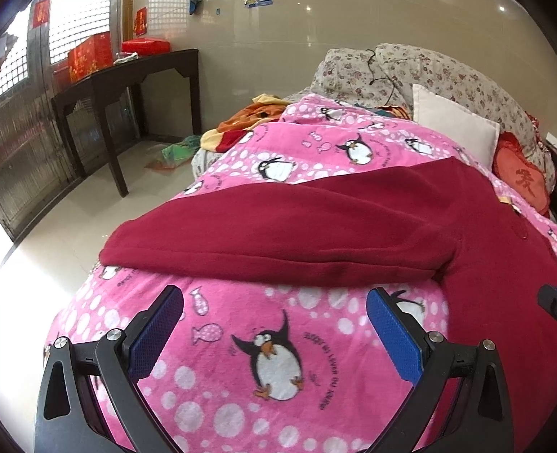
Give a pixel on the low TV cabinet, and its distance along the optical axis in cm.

not in the image

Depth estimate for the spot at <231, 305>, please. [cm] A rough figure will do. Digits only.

14

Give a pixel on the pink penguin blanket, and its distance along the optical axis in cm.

<241, 354>, 12cm

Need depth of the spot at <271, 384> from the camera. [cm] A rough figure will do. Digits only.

11

